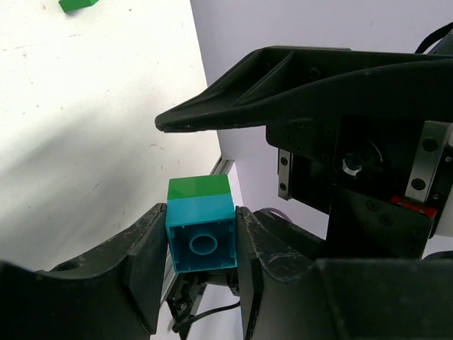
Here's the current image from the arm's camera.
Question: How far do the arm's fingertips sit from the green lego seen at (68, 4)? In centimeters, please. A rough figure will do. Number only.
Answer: 23

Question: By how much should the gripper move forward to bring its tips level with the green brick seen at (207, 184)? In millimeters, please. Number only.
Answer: 14

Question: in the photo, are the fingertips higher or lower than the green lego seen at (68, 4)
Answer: lower

